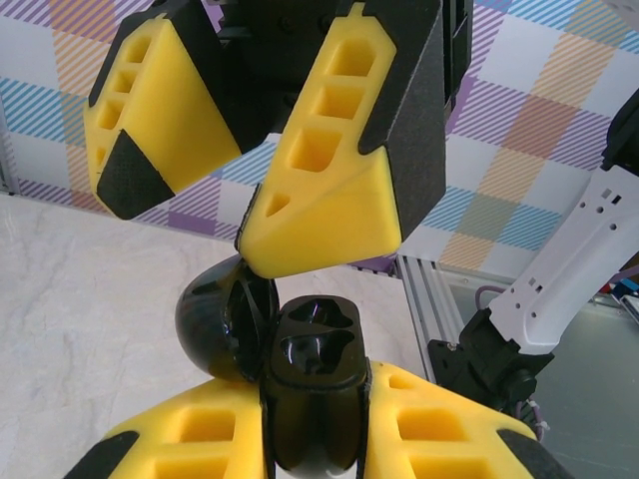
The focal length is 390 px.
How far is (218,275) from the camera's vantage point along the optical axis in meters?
0.082

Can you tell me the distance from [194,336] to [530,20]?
0.655m

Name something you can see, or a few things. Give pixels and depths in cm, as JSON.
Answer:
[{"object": "black charging case", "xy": [312, 349], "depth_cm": 8.3}]

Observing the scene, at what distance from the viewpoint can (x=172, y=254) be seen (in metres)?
0.608

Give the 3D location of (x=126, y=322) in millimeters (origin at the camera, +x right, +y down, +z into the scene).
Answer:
(-235, 103, 488)

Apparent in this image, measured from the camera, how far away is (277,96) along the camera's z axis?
16.0 centimetres

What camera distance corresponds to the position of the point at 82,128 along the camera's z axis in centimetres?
64.0

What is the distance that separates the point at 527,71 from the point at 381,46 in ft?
2.017

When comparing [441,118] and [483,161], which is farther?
[483,161]

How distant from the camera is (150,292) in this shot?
0.537 meters

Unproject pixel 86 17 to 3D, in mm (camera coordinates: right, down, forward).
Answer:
(-321, -316, 548)

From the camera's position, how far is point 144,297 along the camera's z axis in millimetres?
527

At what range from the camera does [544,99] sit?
60.1 cm

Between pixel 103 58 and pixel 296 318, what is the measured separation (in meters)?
0.644

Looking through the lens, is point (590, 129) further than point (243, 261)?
Yes

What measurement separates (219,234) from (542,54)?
0.605 m

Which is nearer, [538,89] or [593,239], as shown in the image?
[593,239]

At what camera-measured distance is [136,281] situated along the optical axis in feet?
1.791
